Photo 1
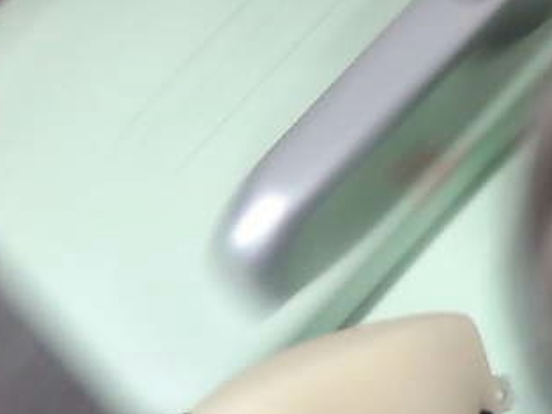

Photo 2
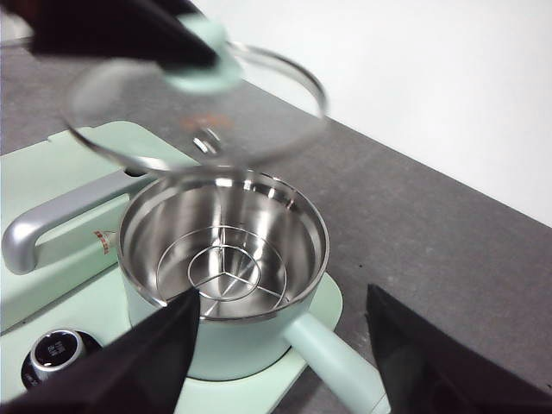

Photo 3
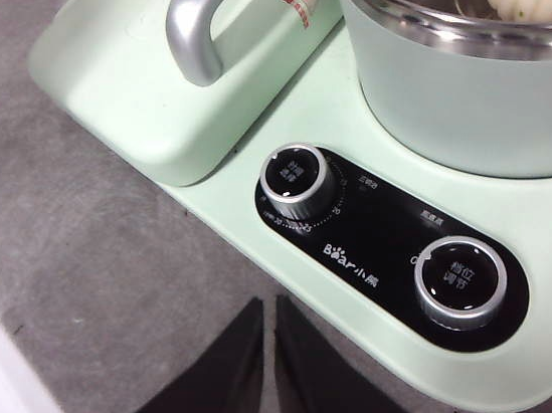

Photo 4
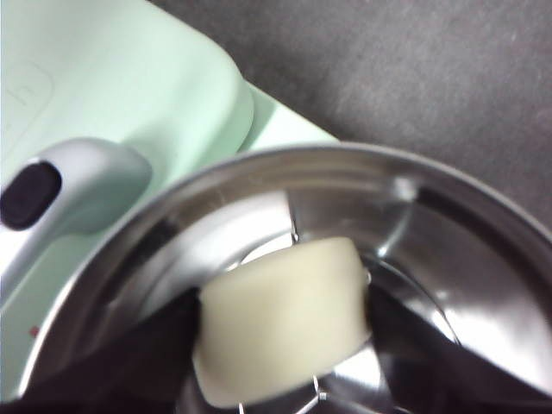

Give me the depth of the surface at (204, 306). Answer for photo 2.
12.6 inches.

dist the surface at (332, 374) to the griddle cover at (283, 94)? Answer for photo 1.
The distance is about 7.1 inches.

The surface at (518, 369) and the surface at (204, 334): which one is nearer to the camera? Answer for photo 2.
The surface at (204, 334), by the look of it.

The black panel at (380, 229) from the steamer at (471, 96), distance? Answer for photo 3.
Close to 2.8 inches.

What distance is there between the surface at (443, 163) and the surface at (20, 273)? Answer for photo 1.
About 5.9 inches.

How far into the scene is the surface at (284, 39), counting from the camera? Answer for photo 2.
Looks like 29.6 inches.

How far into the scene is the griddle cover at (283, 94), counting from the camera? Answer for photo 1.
The griddle cover at (283, 94) sits about 10.8 inches away.

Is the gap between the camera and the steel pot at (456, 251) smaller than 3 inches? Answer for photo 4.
Nope.

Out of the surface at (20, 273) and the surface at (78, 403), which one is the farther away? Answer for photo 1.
The surface at (78, 403) is the farther one.

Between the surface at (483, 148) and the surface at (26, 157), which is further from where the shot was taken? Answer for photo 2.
The surface at (483, 148), by depth.

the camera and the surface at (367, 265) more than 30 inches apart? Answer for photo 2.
Nope.

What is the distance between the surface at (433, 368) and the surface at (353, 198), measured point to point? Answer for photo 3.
3.2 inches

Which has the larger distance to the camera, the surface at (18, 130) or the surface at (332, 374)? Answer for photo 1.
That's the surface at (18, 130).

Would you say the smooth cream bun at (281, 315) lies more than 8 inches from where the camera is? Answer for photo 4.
Nope.

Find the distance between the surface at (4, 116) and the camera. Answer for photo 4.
Looks like 6.5 inches.

